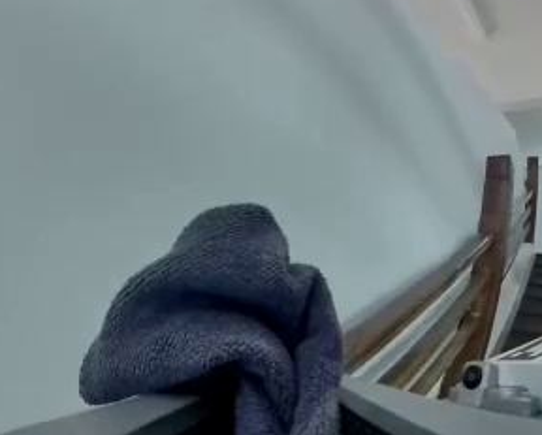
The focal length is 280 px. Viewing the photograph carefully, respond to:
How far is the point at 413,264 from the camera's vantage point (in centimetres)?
82.4

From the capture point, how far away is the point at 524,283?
1.84m

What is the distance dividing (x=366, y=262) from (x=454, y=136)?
0.82 meters

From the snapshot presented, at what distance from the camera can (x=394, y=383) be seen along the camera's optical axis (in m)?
0.64

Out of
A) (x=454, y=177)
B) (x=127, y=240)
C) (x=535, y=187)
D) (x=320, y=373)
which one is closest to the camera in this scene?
(x=320, y=373)

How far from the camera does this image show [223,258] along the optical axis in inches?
3.52

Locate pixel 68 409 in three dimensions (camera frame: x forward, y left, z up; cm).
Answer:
(28.9, 27.5, -24.9)

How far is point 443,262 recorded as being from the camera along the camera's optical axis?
0.98m

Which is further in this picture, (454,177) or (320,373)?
(454,177)

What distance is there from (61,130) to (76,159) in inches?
1.55

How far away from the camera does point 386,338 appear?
0.56m

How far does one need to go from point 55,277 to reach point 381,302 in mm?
712

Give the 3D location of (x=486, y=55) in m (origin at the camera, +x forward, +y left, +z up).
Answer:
(3.813, -3.640, 2.883)

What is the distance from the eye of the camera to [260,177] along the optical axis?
0.48 m

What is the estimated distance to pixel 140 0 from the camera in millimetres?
344

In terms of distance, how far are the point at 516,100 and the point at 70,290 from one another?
5.27 metres

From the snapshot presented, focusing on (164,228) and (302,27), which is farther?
(302,27)
